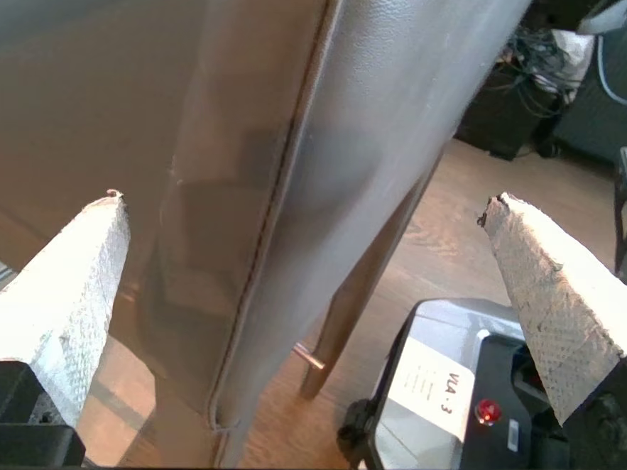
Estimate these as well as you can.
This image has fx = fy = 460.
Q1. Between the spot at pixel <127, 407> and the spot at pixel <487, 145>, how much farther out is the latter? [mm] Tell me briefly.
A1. The gap is 796 millimeters.

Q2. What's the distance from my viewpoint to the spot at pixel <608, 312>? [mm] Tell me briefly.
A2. Roughly 94 millimeters from the viewpoint.

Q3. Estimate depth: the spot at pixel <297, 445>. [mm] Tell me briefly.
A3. I'd say 724 millimeters.

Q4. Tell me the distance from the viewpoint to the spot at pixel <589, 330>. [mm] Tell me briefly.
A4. I'd estimate 94 millimeters.

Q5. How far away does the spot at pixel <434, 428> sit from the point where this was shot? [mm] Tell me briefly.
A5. Roughly 508 millimeters.

